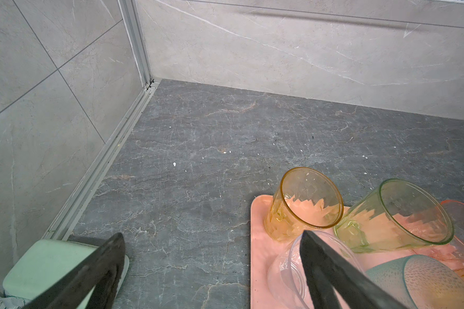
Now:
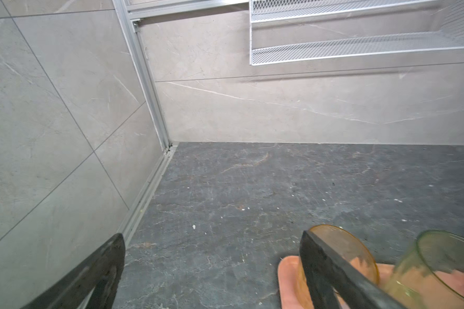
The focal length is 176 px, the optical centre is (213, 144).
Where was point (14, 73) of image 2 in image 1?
out of view
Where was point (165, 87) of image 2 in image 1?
[148, 4]
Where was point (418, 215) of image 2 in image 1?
[377, 170]
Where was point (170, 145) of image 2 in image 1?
[151, 81]
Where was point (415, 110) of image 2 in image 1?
[404, 75]
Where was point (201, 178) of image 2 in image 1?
[185, 119]
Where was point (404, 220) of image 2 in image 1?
[365, 173]
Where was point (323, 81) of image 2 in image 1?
[328, 26]
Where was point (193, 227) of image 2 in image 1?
[174, 164]
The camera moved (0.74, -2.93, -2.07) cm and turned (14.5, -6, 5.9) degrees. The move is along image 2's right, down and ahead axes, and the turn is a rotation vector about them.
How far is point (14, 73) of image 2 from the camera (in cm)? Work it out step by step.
Match in image 1: out of view, so can't triangulate
Depth ≈ 28.3 cm
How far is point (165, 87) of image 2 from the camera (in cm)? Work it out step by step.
Match in image 1: (148, 4)
Lens distortion: small, but non-square pixels can throw off triangulation
Depth ≈ 63.0 cm
